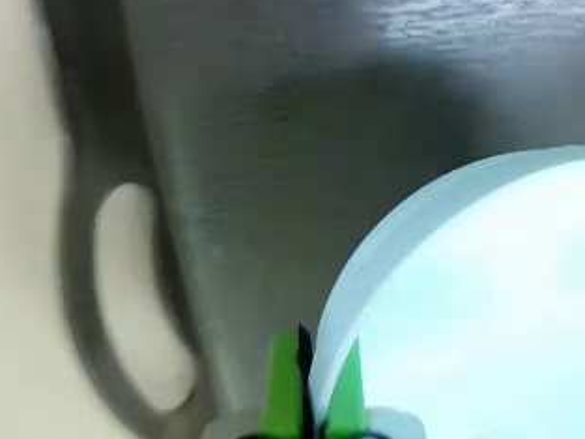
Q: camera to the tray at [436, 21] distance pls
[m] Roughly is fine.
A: 0.20
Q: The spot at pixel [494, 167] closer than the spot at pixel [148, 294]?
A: Yes.
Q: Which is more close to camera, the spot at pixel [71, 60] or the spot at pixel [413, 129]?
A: spot at pixel [71, 60]
